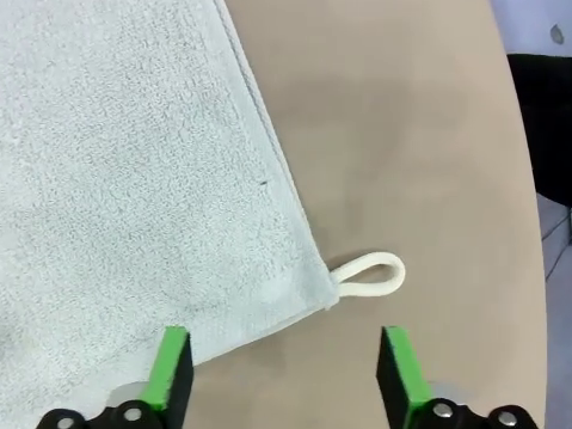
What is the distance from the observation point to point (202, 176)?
0.162 m

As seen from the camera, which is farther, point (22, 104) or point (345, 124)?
point (345, 124)

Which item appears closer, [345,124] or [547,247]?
[345,124]

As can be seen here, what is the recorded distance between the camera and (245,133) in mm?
164

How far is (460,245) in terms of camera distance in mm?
211

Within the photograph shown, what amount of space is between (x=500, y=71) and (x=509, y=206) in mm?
74

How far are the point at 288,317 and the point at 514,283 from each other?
14.5cm

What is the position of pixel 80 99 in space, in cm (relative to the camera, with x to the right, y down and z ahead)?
(-7.4, -4.3, 14.2)

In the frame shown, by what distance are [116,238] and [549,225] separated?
1.704 m

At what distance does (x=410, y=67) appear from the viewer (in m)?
0.182

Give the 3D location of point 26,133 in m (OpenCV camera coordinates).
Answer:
(-0.095, -0.031, 0.138)

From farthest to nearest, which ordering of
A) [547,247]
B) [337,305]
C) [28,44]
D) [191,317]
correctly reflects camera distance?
[547,247] > [337,305] > [191,317] > [28,44]

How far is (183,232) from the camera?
16.4 cm

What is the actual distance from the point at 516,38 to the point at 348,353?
4.704 feet

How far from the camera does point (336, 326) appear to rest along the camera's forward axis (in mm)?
195

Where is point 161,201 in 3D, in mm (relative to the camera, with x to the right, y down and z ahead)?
(-47, -5, 159)

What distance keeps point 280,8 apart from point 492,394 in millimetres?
262

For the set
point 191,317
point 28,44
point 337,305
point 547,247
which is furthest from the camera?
point 547,247

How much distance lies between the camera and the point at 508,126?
0.683ft

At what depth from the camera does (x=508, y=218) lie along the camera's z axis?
0.722ft

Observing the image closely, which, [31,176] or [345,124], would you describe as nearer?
[31,176]

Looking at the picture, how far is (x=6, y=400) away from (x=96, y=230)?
0.303 ft

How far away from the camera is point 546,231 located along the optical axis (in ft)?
4.805
